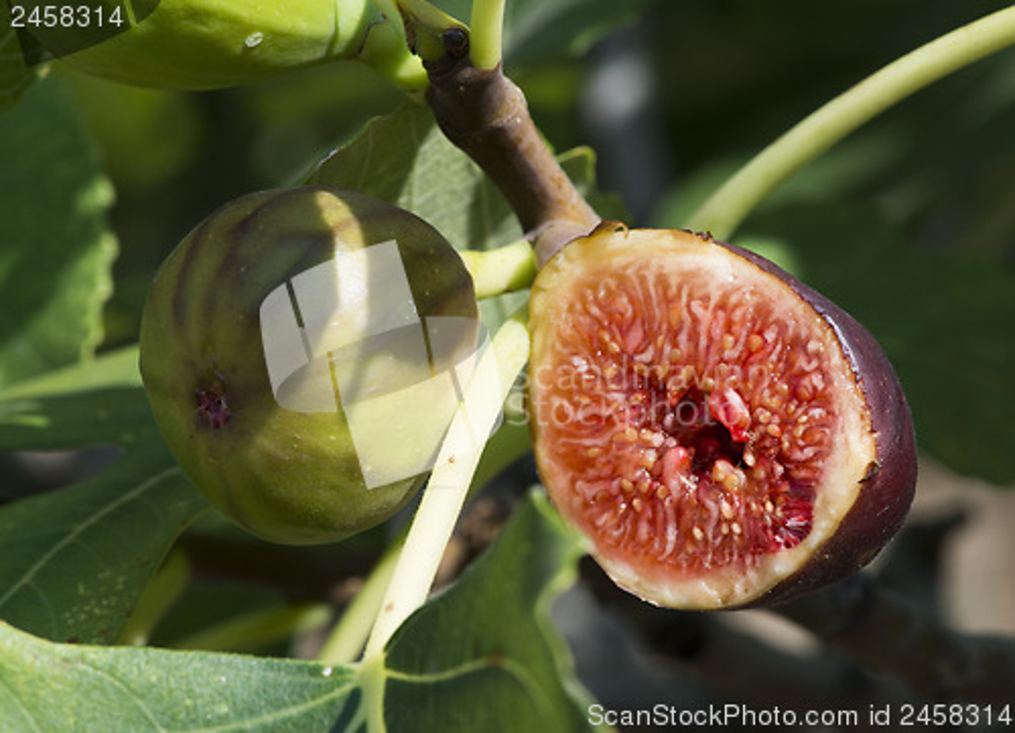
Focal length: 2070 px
The halved fig at (713,421) less wide than 0.02 meters?
[A] Yes
[B] No
Answer:
B
what is distance between the halved fig at (713,421) and the fig stem at (449,480)
[A] 0.224 meters
[B] 0.112 meters
[C] 0.056 meters
[D] 0.028 meters
Answer:
C
What is the true 3D distance from the green leaf at (492,640) to the whole green fig at (307,358)?
[A] 0.070 meters
[B] 0.125 meters
[C] 0.040 meters
[D] 0.022 meters
Answer:
C
What depth does the camera see the whole green fig at (307,358) at?
[A] 0.124 meters
[B] 0.456 meters
[C] 0.876 meters
[D] 0.238 meters
Answer:
D
What's the brown branch at (506,147)'s width?
Answer:
0.008 meters
